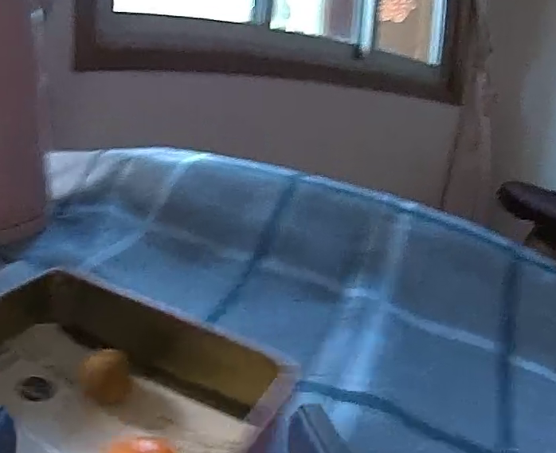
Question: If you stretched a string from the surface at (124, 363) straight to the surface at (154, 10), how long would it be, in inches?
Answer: 49.3 inches.

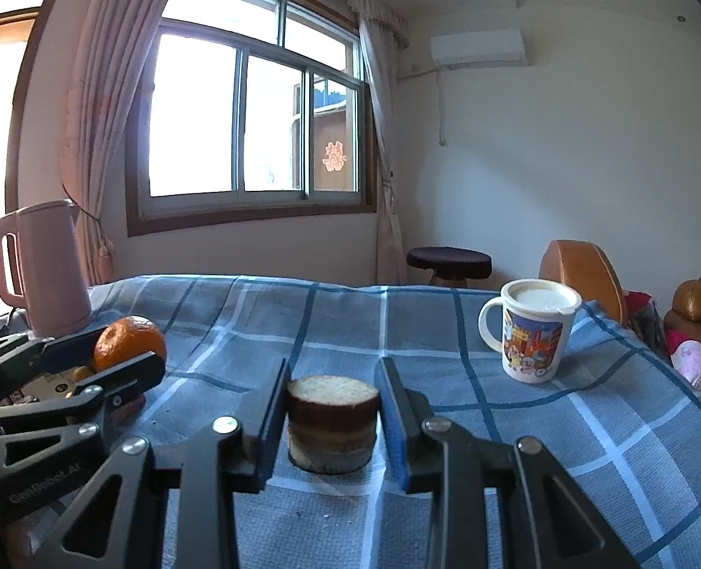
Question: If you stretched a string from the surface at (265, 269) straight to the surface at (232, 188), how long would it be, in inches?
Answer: 19.2 inches.

